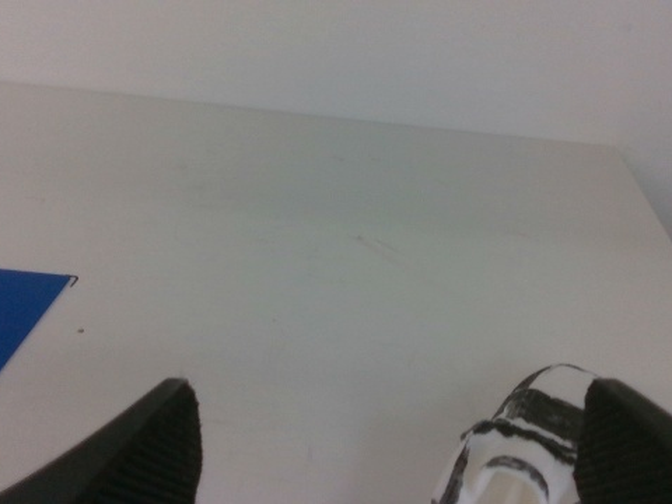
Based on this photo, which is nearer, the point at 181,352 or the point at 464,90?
the point at 181,352

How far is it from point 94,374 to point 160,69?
1.262 ft

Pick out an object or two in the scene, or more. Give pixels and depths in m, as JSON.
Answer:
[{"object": "shoe", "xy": [515, 447], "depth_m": 0.203}]

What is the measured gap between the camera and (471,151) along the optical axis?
0.60 metres

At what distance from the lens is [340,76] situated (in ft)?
1.99

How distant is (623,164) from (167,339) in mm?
457

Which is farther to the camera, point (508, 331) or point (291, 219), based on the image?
point (291, 219)

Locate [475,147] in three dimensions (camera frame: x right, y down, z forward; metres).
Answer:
(0.135, -0.101, 0.610)

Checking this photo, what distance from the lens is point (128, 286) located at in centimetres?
39.3

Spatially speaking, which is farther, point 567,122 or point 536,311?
point 567,122

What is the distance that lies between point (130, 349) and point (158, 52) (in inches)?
14.55

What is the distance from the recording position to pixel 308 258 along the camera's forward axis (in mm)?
429

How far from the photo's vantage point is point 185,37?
60.5cm

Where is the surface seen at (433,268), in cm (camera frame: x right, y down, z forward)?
(6.6, 1.1, 42.5)

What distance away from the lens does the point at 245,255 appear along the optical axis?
42.7 centimetres

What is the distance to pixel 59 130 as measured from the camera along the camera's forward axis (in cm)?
59.7

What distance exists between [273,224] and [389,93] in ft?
0.72

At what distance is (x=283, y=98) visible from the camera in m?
0.62
